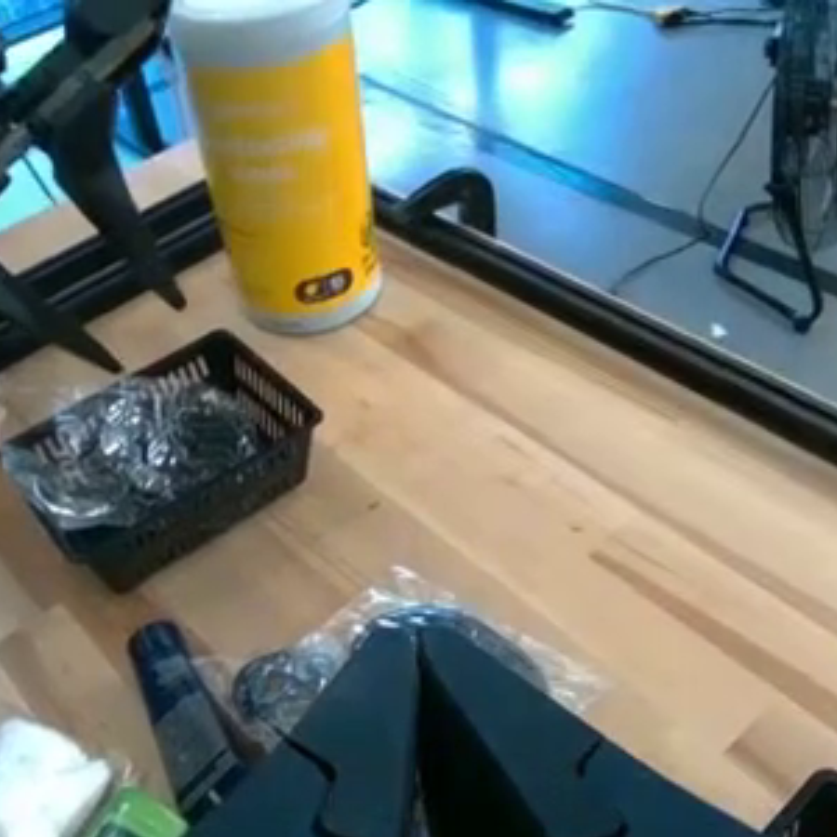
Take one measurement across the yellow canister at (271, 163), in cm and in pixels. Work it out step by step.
Physical span ≈ 9.8 cm
Opposite edges: (207, 171), (363, 153)
Span in the image = √((363 − 207)² + (171 − 153)²) = 157 px
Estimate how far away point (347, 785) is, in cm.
6.6
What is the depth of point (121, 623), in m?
0.49
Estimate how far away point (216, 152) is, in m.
0.56
